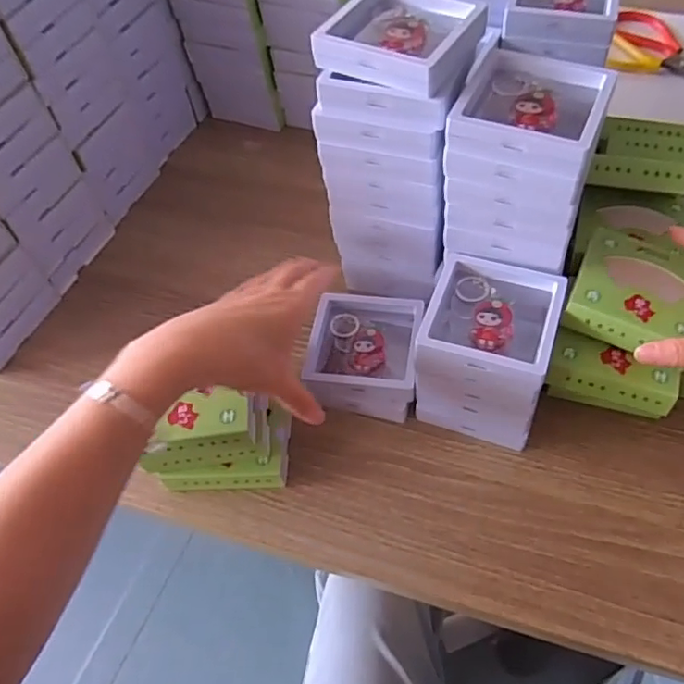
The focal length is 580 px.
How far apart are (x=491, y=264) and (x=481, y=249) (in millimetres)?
13

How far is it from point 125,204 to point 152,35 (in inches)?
6.68

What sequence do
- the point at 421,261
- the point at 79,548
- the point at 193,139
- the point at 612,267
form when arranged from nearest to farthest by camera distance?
the point at 79,548
the point at 612,267
the point at 421,261
the point at 193,139

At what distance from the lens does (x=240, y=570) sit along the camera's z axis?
3.867 feet

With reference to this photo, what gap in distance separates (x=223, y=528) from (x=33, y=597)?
5.84 inches

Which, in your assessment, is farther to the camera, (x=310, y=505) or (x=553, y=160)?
(x=310, y=505)

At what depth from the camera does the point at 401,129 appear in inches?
15.52

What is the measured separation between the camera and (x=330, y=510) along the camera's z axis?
427 millimetres

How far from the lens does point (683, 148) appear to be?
19.72 inches

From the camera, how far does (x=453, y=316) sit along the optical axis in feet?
1.354

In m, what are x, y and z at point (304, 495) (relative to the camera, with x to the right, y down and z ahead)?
(-0.027, 0.117, 0.436)

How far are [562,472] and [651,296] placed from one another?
0.474 feet

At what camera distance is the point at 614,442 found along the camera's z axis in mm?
432

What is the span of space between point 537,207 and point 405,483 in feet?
0.716

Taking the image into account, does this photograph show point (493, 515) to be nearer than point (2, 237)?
Yes

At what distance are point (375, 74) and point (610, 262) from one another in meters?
0.208

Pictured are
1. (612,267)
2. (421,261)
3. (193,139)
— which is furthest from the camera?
(193,139)

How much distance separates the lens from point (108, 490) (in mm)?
331

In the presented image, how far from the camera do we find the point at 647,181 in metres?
0.445

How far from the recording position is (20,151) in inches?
20.25

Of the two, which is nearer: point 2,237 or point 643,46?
point 2,237

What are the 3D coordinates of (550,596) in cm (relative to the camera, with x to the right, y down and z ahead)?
(14.2, 17.3, 36.9)

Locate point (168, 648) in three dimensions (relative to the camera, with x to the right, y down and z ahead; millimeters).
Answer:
(-327, 587, 1106)
